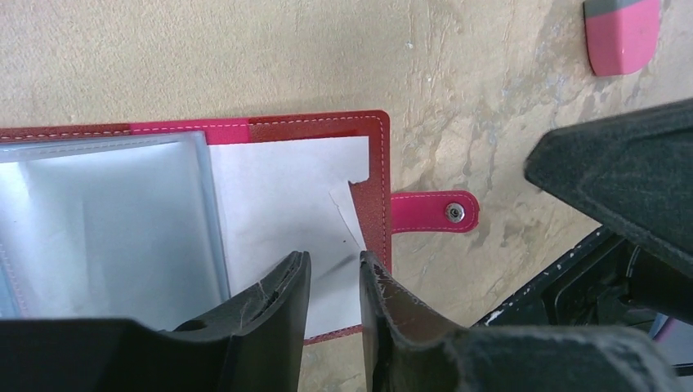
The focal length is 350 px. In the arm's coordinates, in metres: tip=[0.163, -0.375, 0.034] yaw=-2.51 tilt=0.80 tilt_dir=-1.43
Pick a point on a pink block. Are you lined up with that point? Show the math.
Pink block: at (622, 37)
Where the gripper would land if lowered vertically: (322, 251)
Offset right in the picture ≈ 0.190 m
Offset up in the picture ≈ 0.112 m
Picture right, in the arm's axes = (cos(yaw), sin(yaw)) = (cos(-2.51), sin(-2.51)) = (-0.807, -0.590)
Picture up, in the arm's axes = (-sin(yaw), cos(yaw)) = (0.590, -0.807)
Move = offset right × picture right + offset up × picture up = 0.190 × (-0.807, -0.590) + 0.112 × (0.590, -0.807) = (-0.087, -0.202) m
Goal = tip + move = (0.163, -0.375) + (-0.087, -0.202) = (0.076, -0.577) m
Distance to move = √((-0.087)² + (-0.202)²) = 0.220 m
Lined up (within 0.02 m)? 0.220 ≥ 0.02, so no
